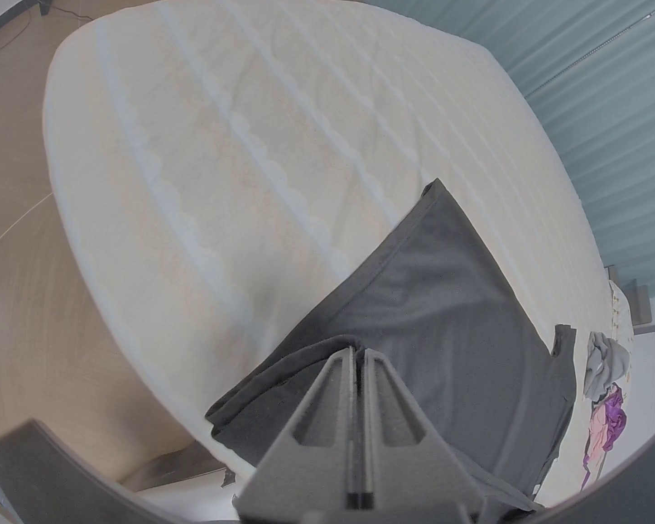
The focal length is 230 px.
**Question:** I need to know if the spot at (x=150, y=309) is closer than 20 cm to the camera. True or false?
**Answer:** true

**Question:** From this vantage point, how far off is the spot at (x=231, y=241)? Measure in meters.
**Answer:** about 0.158 m

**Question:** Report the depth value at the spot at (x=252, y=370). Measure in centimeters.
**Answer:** about 14.9 cm

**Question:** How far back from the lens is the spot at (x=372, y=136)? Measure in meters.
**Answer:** about 0.230 m

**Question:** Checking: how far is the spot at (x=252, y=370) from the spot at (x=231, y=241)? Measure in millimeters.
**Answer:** about 87 mm

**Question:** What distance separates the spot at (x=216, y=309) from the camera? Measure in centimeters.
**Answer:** about 14.8 cm

